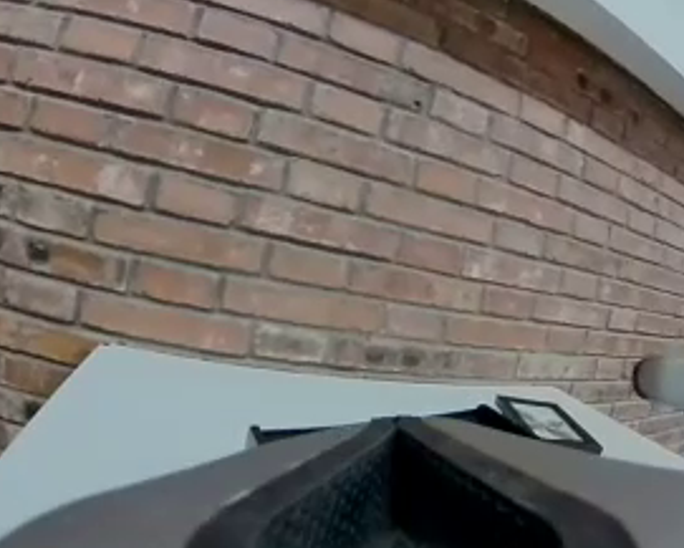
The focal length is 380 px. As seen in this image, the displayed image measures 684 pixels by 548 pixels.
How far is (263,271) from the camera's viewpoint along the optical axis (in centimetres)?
52.7

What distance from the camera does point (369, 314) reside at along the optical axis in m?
0.577

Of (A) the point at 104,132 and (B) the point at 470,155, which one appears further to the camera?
(B) the point at 470,155

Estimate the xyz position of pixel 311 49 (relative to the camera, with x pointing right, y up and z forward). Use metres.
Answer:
(-0.049, 0.316, 0.483)

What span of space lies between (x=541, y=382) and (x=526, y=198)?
37.3 cm

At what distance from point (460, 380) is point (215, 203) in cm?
49.0

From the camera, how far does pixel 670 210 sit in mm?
733

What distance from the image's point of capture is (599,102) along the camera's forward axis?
2.038 feet

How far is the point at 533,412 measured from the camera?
1.750ft

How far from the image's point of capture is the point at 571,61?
58.8 centimetres

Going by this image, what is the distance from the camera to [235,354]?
53.8cm

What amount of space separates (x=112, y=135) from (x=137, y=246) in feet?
0.490

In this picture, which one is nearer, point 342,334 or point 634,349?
point 342,334

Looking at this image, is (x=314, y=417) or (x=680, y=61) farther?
(x=680, y=61)

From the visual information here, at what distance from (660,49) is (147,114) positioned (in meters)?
0.864

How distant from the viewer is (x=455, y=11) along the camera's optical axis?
1.694 feet

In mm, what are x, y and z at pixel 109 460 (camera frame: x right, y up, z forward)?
(-195, -159, 289)

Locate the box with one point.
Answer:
[319, 435]
